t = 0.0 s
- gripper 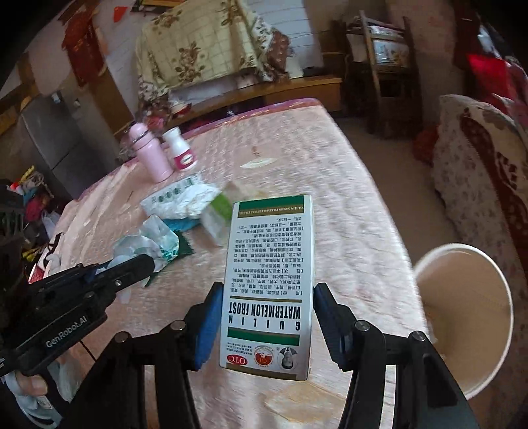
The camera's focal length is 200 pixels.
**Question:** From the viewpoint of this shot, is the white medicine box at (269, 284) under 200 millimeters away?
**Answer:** yes

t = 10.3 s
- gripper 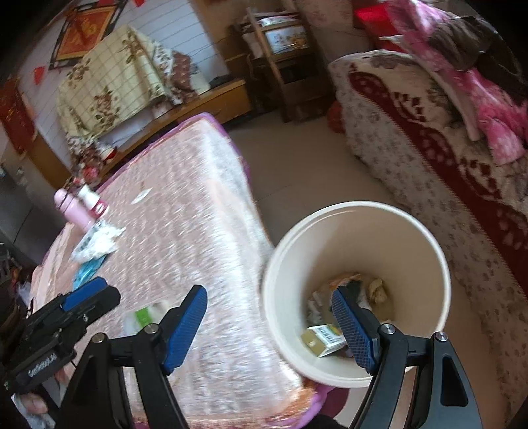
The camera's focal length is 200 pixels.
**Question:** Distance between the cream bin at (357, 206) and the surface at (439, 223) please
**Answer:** approx. 387 millimeters

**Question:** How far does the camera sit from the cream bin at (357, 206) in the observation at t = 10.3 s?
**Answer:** approx. 293 millimeters

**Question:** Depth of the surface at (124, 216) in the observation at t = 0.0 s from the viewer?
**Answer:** approx. 417 millimeters

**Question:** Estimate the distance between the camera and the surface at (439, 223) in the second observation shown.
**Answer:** approx. 433 millimeters

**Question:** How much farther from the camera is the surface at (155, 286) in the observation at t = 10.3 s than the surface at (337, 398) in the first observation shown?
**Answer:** 104 millimeters

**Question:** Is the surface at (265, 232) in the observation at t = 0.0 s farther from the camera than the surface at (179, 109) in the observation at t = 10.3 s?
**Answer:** no

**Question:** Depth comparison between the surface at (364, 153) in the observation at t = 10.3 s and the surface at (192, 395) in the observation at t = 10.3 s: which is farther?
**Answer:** the surface at (364, 153) in the observation at t = 10.3 s

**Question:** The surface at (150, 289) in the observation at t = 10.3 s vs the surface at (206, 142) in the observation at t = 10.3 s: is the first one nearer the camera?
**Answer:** yes

